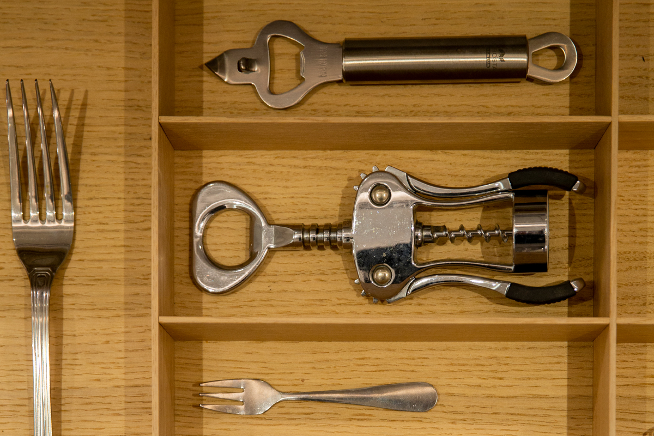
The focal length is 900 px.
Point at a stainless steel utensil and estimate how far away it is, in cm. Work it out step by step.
Pixel: (398, 235)
Endpoints: (195, 238), (548, 231)
Apparent size = sqrt((548 - 195)^2 + (238 - 231)^2) = 353 px
Real size ≈ 17.9 cm
Distance from the camera = focal length * real size / apparent size = 900 * 17.9 / 353 = 45.6 cm
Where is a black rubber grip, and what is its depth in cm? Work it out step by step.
Pixel: (542, 177)
Endpoints: (509, 176), (578, 179)
Apparent size = sqrt((578 - 509)^2 + (179 - 176)^2) = 69 px
Real size ≈ 3.5 cm
Distance from the camera = focal length * real size / apparent size = 900 * 3.5 / 69 = 45.7 cm
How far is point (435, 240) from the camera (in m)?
0.466
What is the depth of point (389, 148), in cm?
47.6
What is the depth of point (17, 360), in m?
0.466
